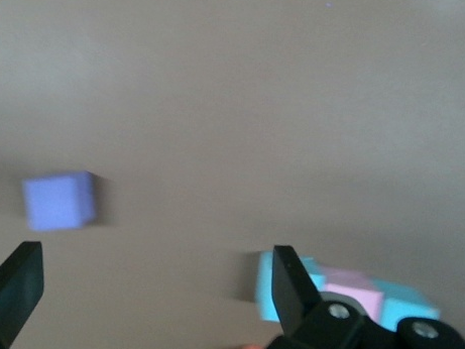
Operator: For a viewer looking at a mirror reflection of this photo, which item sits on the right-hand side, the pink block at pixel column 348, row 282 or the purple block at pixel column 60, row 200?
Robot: the purple block
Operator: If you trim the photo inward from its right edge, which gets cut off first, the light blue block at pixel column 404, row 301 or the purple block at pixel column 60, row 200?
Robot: the light blue block
